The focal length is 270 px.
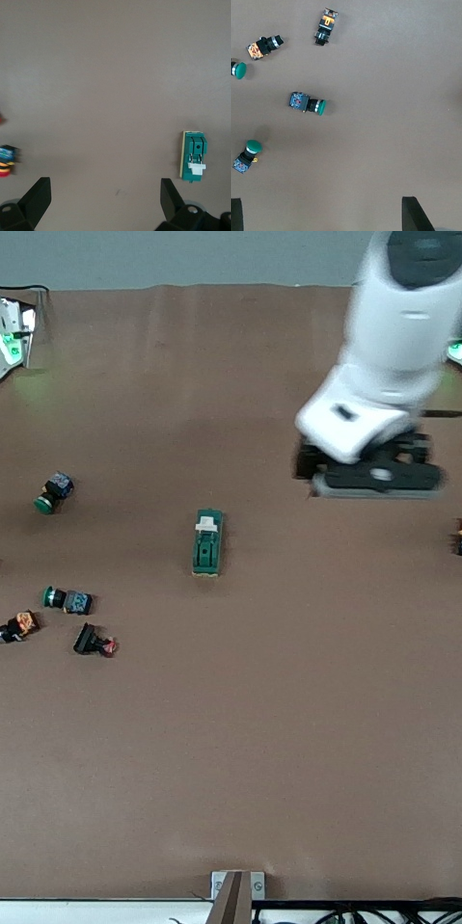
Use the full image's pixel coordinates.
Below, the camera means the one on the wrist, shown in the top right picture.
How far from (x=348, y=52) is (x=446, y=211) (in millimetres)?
469

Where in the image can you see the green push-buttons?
(307, 103)

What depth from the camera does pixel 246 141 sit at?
65.2 cm

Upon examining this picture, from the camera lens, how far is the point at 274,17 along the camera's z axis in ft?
1.920

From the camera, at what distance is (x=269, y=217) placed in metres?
0.701

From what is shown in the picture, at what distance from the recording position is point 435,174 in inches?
26.63

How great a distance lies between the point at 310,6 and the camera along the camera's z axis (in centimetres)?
58.0

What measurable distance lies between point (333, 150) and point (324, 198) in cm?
13.1

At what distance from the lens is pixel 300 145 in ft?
2.151

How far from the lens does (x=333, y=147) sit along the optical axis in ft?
2.158

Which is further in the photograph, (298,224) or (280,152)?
(298,224)

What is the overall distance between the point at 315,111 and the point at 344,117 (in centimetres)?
7.3

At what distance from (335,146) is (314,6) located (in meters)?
0.327

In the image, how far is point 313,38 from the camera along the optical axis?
0.596 metres

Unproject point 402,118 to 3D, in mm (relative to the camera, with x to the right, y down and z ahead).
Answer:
(132, 7, 642)

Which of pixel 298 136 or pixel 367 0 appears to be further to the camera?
pixel 298 136

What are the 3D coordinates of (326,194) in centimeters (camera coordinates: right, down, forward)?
(-5.0, 19.7, 68.6)
